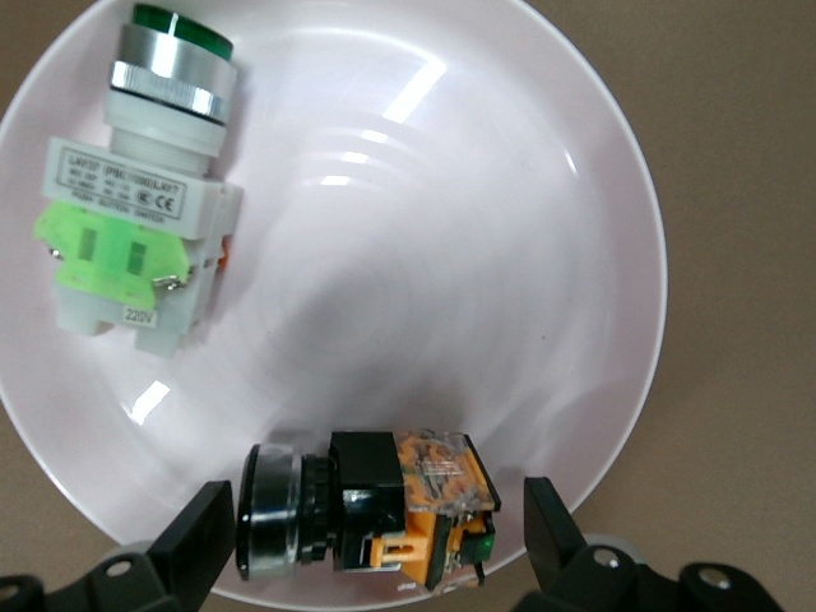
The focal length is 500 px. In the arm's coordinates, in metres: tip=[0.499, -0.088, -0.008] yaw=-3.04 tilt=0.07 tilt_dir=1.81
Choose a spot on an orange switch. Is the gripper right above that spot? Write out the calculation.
Orange switch: pixel (371, 517)
Where the gripper would land: (378, 487)
Gap right in the picture ≈ 0.000 m
Gap up in the picture ≈ 0.012 m (as if seen from straight overhead; perspective puts the point's pixel below the landing spot)
Picture right, in the arm's axes = (cos(yaw), sin(yaw)) = (cos(-3.04), sin(-3.04)) = (-0.995, -0.101)
Picture up, in the arm's axes = (-sin(yaw), cos(yaw)) = (0.101, -0.995)
Move = gap right * picture right + gap up * picture up = 0.000 * (-0.995, -0.101) + 0.012 * (0.101, -0.995) = (0.001, -0.012) m
Target = tip + move = (0.499, -0.088) + (0.001, -0.012) = (0.500, -0.100) m
Distance to move = sqrt(0.001^2 + (-0.012)^2) = 0.012 m
Lined up (within 0.02 m)? 0.012 < 0.02, so yes
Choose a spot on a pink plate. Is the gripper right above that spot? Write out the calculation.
Pink plate: pixel (421, 255)
Where the gripper would land: (378, 487)
Gap right in the picture ≈ 0.015 m
Gap up in the picture ≈ 0.076 m
Picture right, in the arm's axes = (cos(yaw), sin(yaw)) = (cos(-3.04), sin(-3.04)) = (-0.995, -0.101)
Picture up, in the arm's axes = (-sin(yaw), cos(yaw)) = (0.101, -0.995)
Move = gap right * picture right + gap up * picture up = 0.015 * (-0.995, -0.101) + 0.076 * (0.101, -0.995) = (-0.007, -0.077) m
Target = tip + move = (0.499, -0.088) + (-0.007, -0.077) = (0.492, -0.165) m
Distance to move = sqrt((-0.007)^2 + (-0.077)^2) = 0.077 m
Lined up (within 0.02 m)? 0.077 >= 0.02, so no
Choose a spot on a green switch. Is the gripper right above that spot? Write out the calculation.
Green switch: pixel (142, 191)
Where the gripper would land: (378, 487)
Gap right in the picture ≈ -0.055 m
Gap up in the picture ≈ 0.095 m
Picture right, in the arm's axes = (cos(yaw), sin(yaw)) = (cos(-3.04), sin(-3.04)) = (-0.995, -0.101)
Picture up, in the arm's axes = (-sin(yaw), cos(yaw)) = (0.101, -0.995)
Move = gap right * picture right + gap up * picture up = -0.055 * (-0.995, -0.101) + 0.095 * (0.101, -0.995) = (0.064, -0.089) m
Target = tip + move = (0.499, -0.088) + (0.064, -0.089) = (0.563, -0.177) m
Distance to move = sqrt(0.064^2 + (-0.089)^2) = 0.110 m
Lined up (within 0.02 m)? 0.110 >= 0.02, so no
